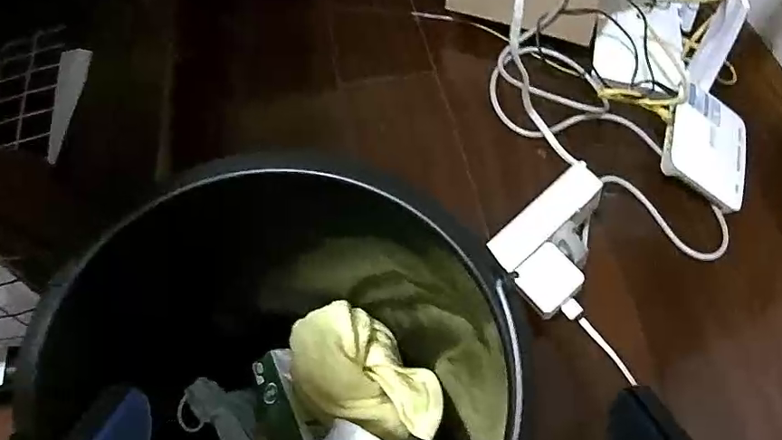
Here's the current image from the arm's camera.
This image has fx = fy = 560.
Query: Would you say the knotted yellow cloth seen at (348, 372) is wider than 10 cm? Return a boolean.
Result: False
Query: Please, the length of the knotted yellow cloth seen at (348, 372)? [cm]
Result: 11.7 cm.
Query: Need depth of the round black bin seen at (186, 291) from the camera. [cm]
Result: About 33.8 cm from the camera.
